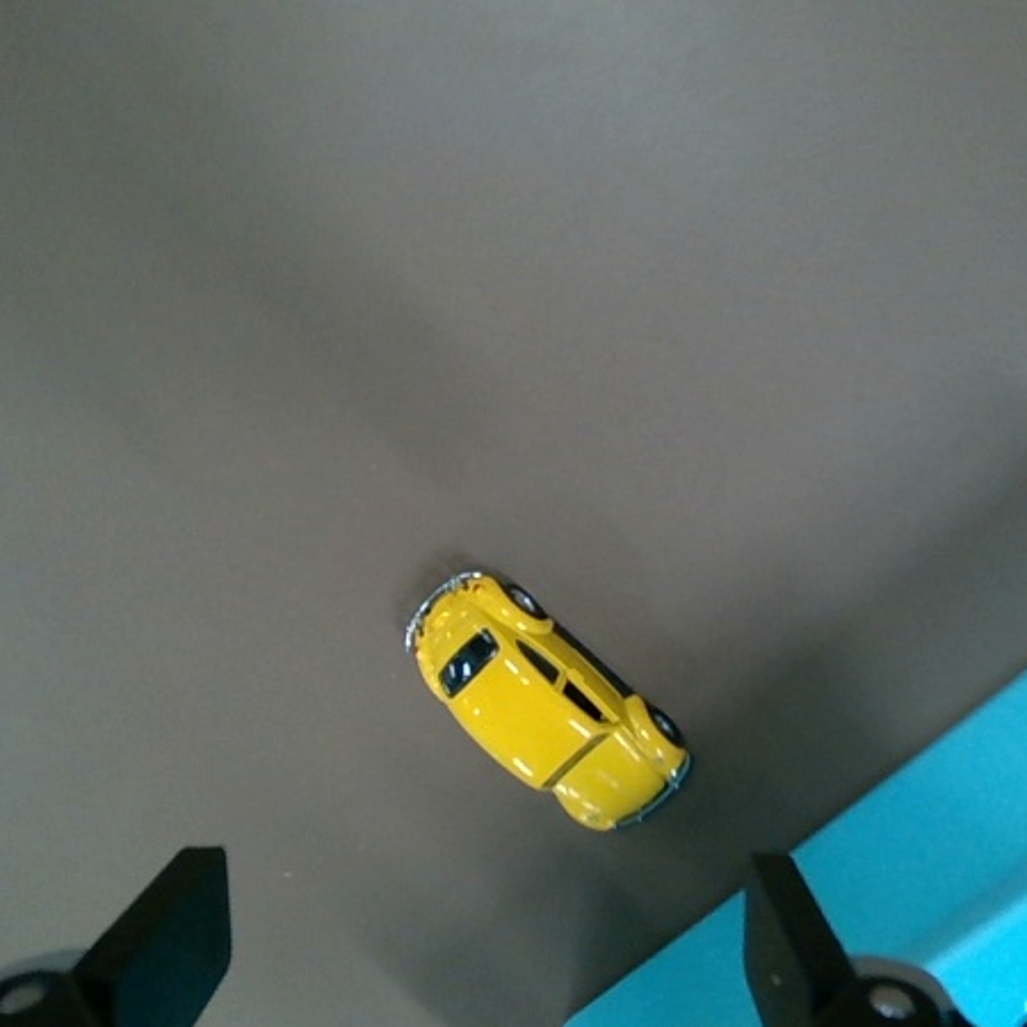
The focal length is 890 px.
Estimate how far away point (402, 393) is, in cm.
31.5
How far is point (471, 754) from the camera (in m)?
0.350
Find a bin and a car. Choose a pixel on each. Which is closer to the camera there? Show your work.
Bin: at (1005, 825), depth ≈ 25.0 cm
Car: at (548, 731), depth ≈ 30.7 cm
Comparison: 25.0 < 30.7
Answer: bin
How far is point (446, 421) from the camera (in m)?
0.316
